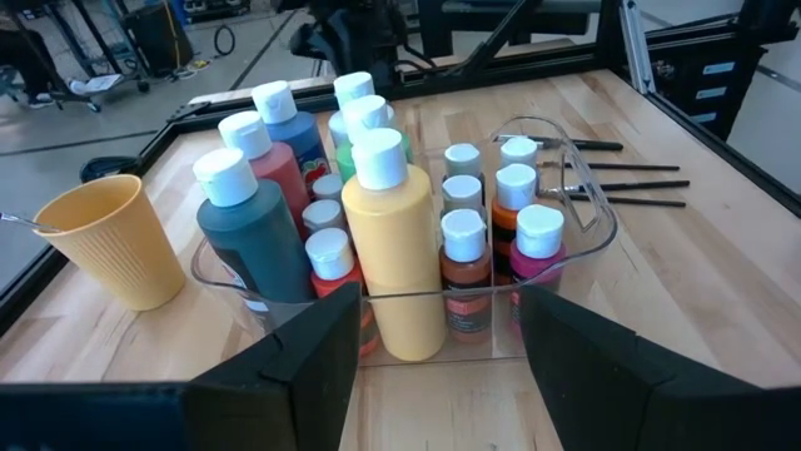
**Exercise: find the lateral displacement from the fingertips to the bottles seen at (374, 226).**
Best guess: 2.6 cm left.

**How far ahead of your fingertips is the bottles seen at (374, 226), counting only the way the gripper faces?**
I'd say 10.0 cm.

